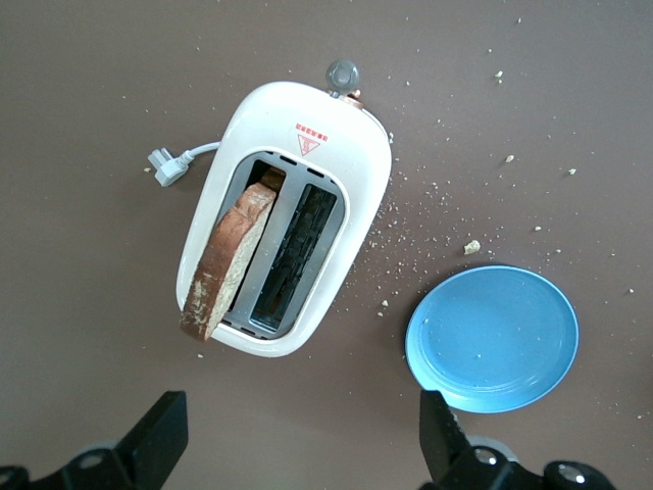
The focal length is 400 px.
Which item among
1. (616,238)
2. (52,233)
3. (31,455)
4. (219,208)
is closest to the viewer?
(219,208)

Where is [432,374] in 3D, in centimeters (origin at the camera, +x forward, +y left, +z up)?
(50.0, -12.9, -15.8)

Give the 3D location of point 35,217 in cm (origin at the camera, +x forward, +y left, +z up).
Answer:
(49.4, 37.2, 4.0)

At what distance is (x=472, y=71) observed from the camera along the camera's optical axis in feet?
1.312

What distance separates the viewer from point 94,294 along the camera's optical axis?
1.712 feet

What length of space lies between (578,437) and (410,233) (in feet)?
1.196

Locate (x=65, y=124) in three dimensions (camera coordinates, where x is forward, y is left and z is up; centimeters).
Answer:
(45.4, 30.6, 14.5)

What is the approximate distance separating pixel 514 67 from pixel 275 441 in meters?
0.561

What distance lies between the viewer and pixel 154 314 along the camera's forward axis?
1.716 ft

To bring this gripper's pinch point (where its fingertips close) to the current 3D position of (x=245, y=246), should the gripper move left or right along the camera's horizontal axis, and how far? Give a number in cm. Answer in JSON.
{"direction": "left", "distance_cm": 4.6}

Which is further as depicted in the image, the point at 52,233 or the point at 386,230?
the point at 52,233

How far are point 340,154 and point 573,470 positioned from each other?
0.227 m

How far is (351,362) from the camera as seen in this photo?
0.519 meters

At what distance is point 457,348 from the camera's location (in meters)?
0.492

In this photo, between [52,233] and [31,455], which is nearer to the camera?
[52,233]

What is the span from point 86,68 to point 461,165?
42.7 centimetres

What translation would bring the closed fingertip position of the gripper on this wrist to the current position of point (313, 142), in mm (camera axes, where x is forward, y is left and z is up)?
(114, 1, 138)

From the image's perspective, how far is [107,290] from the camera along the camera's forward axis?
518mm

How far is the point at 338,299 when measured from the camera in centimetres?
49.3

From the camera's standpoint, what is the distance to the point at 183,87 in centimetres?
42.9

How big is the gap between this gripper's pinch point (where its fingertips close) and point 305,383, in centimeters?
39.0

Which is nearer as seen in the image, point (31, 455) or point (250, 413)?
point (250, 413)

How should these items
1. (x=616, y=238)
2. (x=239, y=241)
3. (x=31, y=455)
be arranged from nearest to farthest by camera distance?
1. (x=239, y=241)
2. (x=616, y=238)
3. (x=31, y=455)

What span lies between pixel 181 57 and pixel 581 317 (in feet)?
1.790

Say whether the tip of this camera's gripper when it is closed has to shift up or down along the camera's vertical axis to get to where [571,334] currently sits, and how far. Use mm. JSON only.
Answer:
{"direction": "down", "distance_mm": 36}

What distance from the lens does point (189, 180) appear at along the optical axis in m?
0.461

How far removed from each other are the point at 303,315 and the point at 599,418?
0.449 meters
